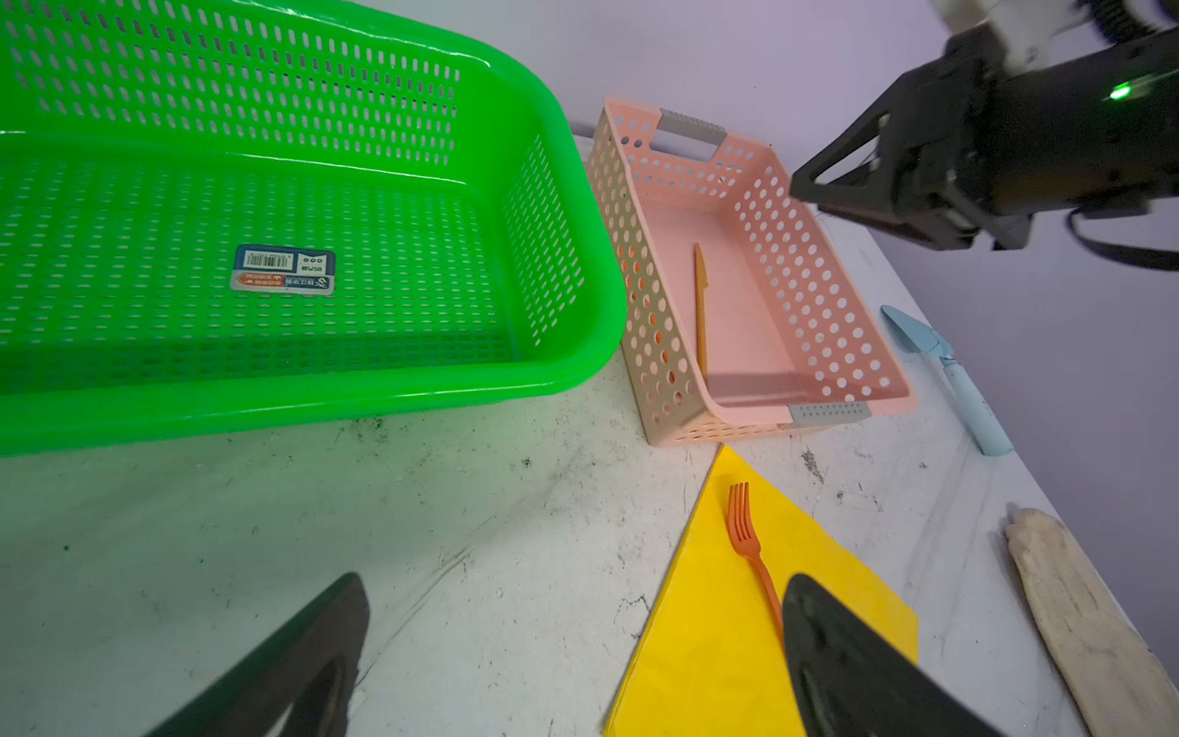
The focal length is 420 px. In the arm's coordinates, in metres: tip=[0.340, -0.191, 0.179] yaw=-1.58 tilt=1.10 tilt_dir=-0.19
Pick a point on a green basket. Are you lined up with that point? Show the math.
Green basket: pixel (210, 126)
Where the gripper would land if lowered vertically: (471, 641)
Gap right in the picture: about -0.213 m
Gap up in the picture: about 0.266 m
Picture right, in the arm's axes = (cos(yaw), sin(yaw)) = (cos(-1.58), sin(-1.58)) = (-0.009, -1.000)
Picture up, in the arm's axes = (-sin(yaw), cos(yaw)) = (1.000, -0.009)
Move = gap right * picture right + gap up * picture up = -0.213 * (-0.009, -1.000) + 0.266 * (1.000, -0.009) = (0.268, 0.211) m
Goal = tip + move = (0.340, -0.191) + (0.268, 0.211) = (0.608, 0.020) m
Distance to move = sqrt(0.268^2 + 0.211^2) = 0.341 m
Lined up (within 0.02 m)? 0.341 >= 0.02, so no
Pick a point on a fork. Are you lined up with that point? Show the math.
Fork: pixel (743, 538)
Where the gripper would land if lowered vertically: (471, 641)
Gap right in the picture: about 0.185 m
Gap up in the picture: about 0.060 m
Picture right, in the arm's axes = (cos(yaw), sin(yaw)) = (cos(-1.58), sin(-1.58)) = (-0.009, -1.000)
Picture up, in the arm's axes = (-sin(yaw), cos(yaw)) = (1.000, -0.009)
Move = gap right * picture right + gap up * picture up = 0.185 * (-0.009, -1.000) + 0.060 * (1.000, -0.009) = (0.058, -0.186) m
Goal = tip + move = (0.340, -0.191) + (0.058, -0.186) = (0.398, -0.377) m
Distance to move = sqrt(0.058^2 + (-0.186)^2) = 0.195 m
Lined up (within 0.02 m)? 0.195 >= 0.02, so no
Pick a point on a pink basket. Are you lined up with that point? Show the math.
Pink basket: pixel (804, 366)
Where the gripper would land if lowered vertically: (471, 641)
Gap right in the picture: about 0.288 m
Gap up in the picture: about 0.213 m
Picture right, in the arm's axes = (cos(yaw), sin(yaw)) = (cos(-1.58), sin(-1.58)) = (-0.009, -1.000)
Picture up, in the arm's axes = (-sin(yaw), cos(yaw)) = (1.000, -0.009)
Move = gap right * picture right + gap up * picture up = 0.288 * (-0.009, -1.000) + 0.213 * (1.000, -0.009) = (0.210, -0.290) m
Goal = tip + move = (0.340, -0.191) + (0.210, -0.290) = (0.550, -0.481) m
Distance to move = sqrt(0.210^2 + (-0.290)^2) = 0.358 m
Lined up (within 0.02 m)? 0.358 >= 0.02, so no
